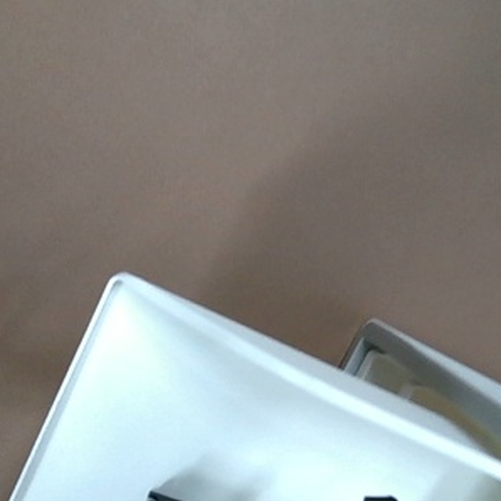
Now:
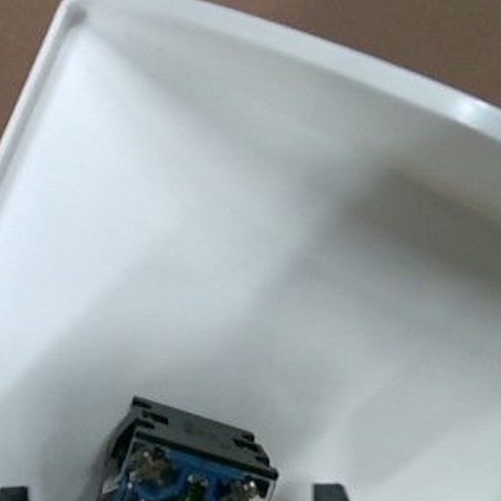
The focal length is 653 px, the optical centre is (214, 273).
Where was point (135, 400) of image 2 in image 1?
[150, 494]
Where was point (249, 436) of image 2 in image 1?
out of view
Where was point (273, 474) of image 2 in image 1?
out of view
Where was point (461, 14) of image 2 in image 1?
[404, 178]
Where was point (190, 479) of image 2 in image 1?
out of view
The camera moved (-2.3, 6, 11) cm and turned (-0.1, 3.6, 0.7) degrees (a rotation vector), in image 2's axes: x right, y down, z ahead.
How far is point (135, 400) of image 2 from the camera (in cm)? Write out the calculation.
Match in image 1: (150, 494)
Lens distortion: small
Without the rotation = (150, 494) rotated by (0.1, -3.6, -0.7) degrees = (111, 496)
Disparity in y = 496 - 400 = 96 px
Pixels from centre = 496 - 273 = 223 px
Depth = (focal length × move down - pixels from centre × move ahead) / disparity = (653 × 6 - 223 × 11) / 96 = (3918 - 2453) / 96 = 1465 / 96 = 15.3 cm
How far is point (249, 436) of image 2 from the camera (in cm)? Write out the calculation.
Match in image 1: out of view, so can't triangulate
Estimated depth ≈ 15.5 cm
